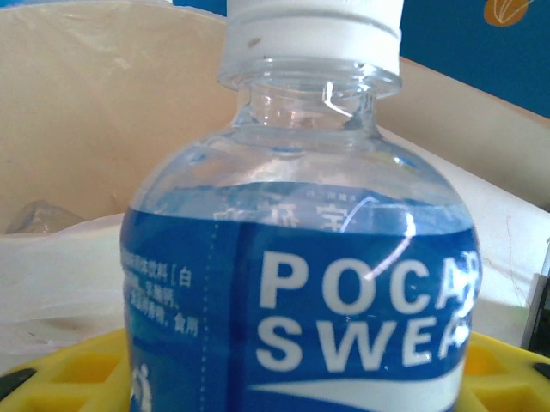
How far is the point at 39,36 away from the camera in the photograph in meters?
0.284

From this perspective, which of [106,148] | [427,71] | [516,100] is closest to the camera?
[106,148]

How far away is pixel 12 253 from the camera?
12.8cm

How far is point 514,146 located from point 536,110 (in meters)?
0.076

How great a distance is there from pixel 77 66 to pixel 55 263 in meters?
0.256

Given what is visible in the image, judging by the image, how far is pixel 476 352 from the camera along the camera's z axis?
2.78 inches

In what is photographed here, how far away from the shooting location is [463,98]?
2.153ft

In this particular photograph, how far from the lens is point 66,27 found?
0.957 ft

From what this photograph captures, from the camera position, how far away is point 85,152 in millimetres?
364

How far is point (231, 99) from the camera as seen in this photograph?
1.058 feet

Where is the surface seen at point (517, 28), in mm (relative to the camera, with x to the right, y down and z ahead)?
(399, -291, 551)

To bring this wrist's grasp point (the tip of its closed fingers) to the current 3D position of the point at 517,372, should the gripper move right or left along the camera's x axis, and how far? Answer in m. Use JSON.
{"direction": "right", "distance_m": 0.042}

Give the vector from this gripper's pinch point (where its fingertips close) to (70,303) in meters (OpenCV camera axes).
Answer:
(-0.092, 0.008, 0.053)

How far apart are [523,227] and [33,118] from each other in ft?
2.365

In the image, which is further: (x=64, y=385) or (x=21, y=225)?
(x=21, y=225)

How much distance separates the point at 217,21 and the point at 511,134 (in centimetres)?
61.2

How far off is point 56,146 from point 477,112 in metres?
0.703

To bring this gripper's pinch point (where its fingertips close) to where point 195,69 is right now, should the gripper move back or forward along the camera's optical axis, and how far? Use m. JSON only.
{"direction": "forward", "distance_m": 0.232}

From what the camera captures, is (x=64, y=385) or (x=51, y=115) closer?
(x=64, y=385)

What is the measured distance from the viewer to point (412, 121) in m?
0.745

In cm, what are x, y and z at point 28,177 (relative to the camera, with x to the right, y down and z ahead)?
(-23.7, -2.7, 32.2)

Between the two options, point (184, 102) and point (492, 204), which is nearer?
point (184, 102)

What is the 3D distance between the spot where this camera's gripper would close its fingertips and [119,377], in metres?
0.044

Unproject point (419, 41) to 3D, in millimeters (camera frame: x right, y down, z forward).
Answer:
(281, -319, 652)

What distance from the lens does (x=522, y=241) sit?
56.2 cm

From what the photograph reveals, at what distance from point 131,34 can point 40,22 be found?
0.070 metres

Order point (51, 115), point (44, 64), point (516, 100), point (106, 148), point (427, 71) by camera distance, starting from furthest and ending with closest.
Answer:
point (427, 71), point (516, 100), point (106, 148), point (51, 115), point (44, 64)
